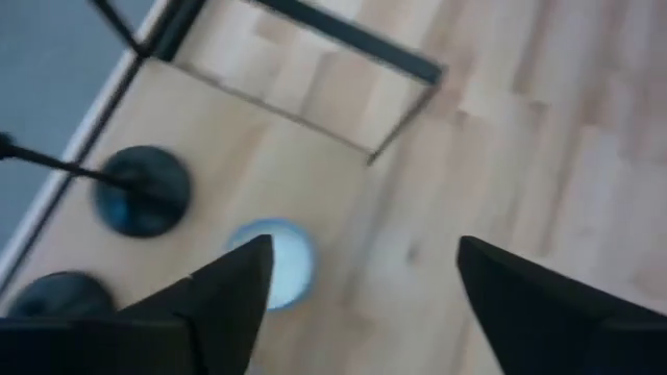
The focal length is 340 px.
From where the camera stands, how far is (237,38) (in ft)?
0.975

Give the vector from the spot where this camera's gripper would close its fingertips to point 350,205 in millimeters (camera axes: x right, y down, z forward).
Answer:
(0, -8, 129)

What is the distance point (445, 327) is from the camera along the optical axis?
0.903ft

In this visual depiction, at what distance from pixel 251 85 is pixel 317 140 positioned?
9.5 cm

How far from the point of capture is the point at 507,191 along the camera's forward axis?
0.299m

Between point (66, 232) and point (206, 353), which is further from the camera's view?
point (66, 232)

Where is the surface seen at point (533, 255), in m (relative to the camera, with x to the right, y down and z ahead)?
(0.171, 0.057, 0.292)

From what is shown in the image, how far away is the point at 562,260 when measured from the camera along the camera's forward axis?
293 mm

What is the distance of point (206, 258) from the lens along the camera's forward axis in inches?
8.72

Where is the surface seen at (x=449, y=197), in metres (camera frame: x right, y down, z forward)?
(0.098, 0.006, 0.293)

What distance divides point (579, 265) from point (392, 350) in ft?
0.599

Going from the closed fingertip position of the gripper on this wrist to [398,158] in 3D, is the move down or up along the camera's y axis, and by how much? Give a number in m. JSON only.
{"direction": "up", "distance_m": 0.046}

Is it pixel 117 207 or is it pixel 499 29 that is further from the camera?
pixel 499 29

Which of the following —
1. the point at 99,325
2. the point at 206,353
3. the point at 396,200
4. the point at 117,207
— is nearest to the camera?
the point at 99,325

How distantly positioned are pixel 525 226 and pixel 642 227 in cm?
11.4

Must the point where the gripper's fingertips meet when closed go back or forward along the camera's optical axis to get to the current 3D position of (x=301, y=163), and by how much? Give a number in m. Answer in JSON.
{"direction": "forward", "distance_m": 0.129}

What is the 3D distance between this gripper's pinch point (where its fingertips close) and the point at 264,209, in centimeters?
13.5

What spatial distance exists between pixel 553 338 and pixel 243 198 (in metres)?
0.197

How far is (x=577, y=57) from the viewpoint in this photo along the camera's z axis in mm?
326

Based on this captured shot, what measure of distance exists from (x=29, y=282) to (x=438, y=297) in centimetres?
28.3

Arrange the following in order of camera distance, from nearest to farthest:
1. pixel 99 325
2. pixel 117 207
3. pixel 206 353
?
pixel 99 325
pixel 206 353
pixel 117 207

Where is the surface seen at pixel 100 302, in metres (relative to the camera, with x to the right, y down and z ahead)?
(-0.143, 0.068, 0.203)

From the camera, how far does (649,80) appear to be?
0.330 metres

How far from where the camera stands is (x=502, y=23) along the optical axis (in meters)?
0.325

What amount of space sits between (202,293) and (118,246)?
0.613 feet

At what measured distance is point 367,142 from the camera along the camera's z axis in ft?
0.964

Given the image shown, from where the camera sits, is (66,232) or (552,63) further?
(552,63)
